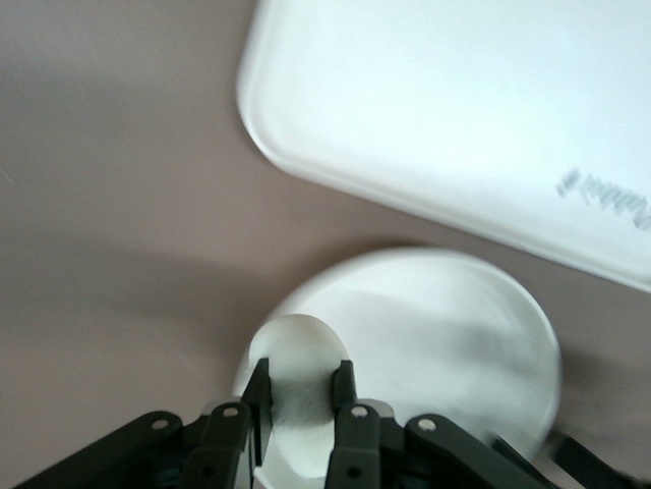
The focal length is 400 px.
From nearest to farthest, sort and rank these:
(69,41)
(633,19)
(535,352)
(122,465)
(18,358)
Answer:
(122,465) < (69,41) < (633,19) < (18,358) < (535,352)

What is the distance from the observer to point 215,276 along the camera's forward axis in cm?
22.5

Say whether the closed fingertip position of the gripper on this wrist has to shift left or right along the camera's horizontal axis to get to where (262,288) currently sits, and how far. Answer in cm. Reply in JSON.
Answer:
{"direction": "left", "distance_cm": 2.8}

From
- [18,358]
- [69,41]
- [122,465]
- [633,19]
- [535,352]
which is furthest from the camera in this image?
[535,352]

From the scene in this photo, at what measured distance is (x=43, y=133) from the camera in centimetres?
19.4

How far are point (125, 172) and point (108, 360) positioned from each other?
4.42 inches

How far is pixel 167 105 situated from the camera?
19.7 cm

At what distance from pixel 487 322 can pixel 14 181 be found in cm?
27.8

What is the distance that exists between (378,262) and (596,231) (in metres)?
0.138

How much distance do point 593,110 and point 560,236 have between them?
2.88 inches

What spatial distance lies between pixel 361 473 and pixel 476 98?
19.2cm

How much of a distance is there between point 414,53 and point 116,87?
0.149 meters

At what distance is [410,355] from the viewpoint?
25.2 cm

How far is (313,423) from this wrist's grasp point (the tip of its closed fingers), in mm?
19

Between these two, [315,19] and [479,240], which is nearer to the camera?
[315,19]

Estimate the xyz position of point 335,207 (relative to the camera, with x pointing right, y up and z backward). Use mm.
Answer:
(4, 23, -222)

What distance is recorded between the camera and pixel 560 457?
283 millimetres

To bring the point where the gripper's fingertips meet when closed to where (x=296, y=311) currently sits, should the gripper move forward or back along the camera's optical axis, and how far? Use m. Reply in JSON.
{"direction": "forward", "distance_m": 0.067}

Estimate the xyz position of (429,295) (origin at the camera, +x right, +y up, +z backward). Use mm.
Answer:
(62, -29, -241)

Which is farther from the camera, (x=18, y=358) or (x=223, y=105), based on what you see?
(x=18, y=358)

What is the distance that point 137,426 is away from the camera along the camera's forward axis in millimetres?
110

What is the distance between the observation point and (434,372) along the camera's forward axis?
0.258m

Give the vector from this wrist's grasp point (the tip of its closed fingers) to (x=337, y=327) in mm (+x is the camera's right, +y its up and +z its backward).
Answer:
(15, 15, -75)

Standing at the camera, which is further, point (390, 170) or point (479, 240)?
point (479, 240)

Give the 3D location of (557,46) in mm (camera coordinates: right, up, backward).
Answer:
(120, 106, -205)

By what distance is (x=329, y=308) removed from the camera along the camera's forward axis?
0.235 metres

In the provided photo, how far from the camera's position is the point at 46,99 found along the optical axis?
0.622 ft
